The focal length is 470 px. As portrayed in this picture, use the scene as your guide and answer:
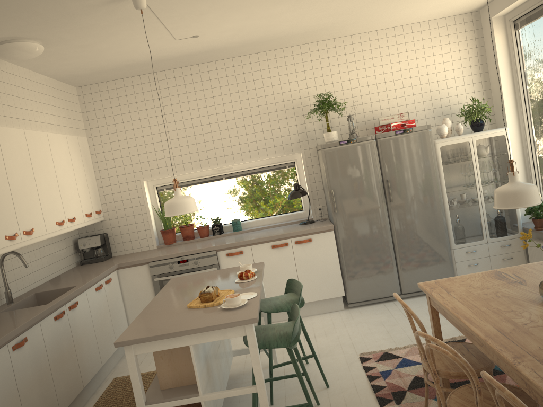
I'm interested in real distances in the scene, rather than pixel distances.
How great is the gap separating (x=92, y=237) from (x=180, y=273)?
3.81 ft

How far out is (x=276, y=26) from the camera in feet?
14.3

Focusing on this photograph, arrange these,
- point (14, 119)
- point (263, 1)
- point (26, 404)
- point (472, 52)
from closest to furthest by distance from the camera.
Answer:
point (26, 404)
point (263, 1)
point (14, 119)
point (472, 52)

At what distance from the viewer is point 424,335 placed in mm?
2017

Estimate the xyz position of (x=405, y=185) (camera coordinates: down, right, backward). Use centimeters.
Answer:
(-15, 138, -483)

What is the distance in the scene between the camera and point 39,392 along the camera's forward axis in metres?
3.15

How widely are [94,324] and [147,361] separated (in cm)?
70

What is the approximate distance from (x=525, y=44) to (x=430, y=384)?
3.77 m

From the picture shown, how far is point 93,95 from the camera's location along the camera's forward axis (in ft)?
17.4

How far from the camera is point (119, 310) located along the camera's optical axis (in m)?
4.77

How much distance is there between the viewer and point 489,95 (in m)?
5.26

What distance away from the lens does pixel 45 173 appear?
4.23m

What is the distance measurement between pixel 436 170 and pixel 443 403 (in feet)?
10.0

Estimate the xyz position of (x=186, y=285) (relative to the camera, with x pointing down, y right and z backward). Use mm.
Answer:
(655, -648, -3582)

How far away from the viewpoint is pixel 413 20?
16.7 feet

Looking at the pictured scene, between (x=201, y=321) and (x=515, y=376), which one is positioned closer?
(x=515, y=376)

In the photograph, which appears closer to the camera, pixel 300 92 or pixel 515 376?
pixel 515 376

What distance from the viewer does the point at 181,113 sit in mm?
5309

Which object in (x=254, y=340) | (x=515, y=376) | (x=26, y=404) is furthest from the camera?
(x=26, y=404)

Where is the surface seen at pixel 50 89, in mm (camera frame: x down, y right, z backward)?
(-1092, -2187, -4655)

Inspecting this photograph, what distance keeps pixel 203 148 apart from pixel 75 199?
4.81ft

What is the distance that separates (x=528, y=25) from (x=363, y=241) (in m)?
2.68

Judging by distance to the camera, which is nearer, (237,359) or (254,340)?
(254,340)
